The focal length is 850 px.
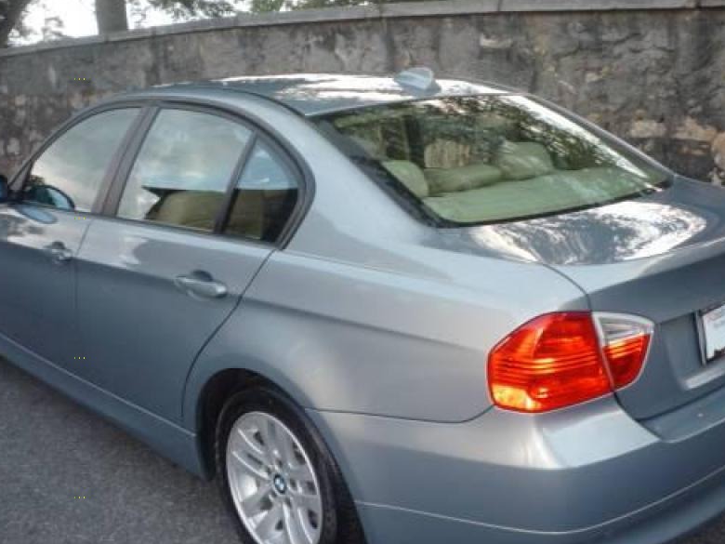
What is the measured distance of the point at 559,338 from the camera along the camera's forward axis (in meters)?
1.94

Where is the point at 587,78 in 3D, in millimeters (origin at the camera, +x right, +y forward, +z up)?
(1567, 5896, 1345)

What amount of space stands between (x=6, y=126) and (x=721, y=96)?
10765 mm

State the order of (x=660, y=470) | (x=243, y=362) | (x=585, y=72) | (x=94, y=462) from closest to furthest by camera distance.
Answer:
(x=660, y=470)
(x=243, y=362)
(x=94, y=462)
(x=585, y=72)

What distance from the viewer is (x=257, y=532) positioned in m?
2.65

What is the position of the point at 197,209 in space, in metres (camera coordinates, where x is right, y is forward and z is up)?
(-0.55, 2.82, 0.21)

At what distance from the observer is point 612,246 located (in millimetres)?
2140

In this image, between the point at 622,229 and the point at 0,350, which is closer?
the point at 622,229

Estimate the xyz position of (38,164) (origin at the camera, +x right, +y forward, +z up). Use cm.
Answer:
(-146, 383, 49)

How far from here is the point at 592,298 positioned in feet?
6.37

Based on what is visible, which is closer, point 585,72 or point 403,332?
point 403,332

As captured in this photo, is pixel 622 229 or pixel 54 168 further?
pixel 54 168

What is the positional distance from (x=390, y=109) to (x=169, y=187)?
82 centimetres

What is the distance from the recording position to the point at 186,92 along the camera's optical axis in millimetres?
3110

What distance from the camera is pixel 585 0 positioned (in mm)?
5766

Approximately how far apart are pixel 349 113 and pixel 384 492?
3.97ft

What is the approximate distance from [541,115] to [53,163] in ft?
6.88

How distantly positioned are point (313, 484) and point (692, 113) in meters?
4.09

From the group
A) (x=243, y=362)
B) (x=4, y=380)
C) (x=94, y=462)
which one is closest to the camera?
(x=243, y=362)

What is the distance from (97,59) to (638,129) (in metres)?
7.64

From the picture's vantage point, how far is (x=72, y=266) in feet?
10.7

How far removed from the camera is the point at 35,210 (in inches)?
143

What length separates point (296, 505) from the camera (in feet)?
8.20
